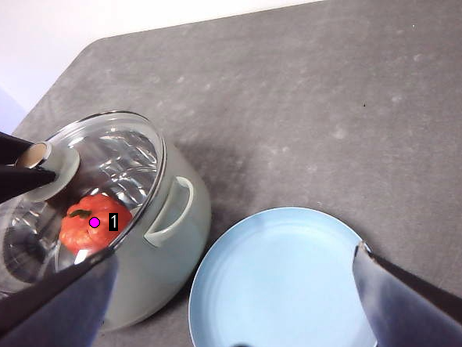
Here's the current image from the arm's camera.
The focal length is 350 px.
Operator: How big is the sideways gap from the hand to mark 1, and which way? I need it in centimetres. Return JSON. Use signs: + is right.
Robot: {"right_cm": -15.7}
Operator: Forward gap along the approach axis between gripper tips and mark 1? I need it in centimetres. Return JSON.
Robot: {"result_cm": 23.9}
